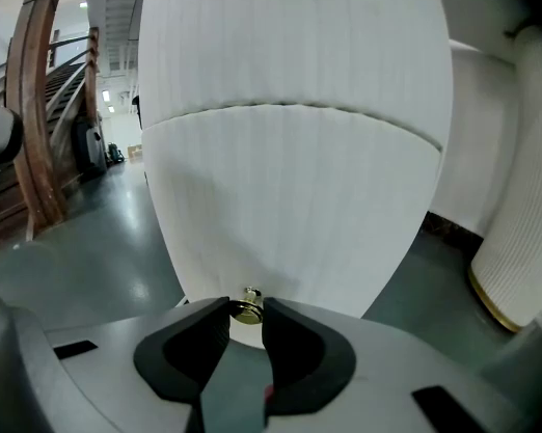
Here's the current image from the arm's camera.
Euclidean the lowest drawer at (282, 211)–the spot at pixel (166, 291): 24.8 cm
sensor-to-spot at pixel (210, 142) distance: 7.8 cm
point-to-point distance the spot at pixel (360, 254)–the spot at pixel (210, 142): 11.8 cm
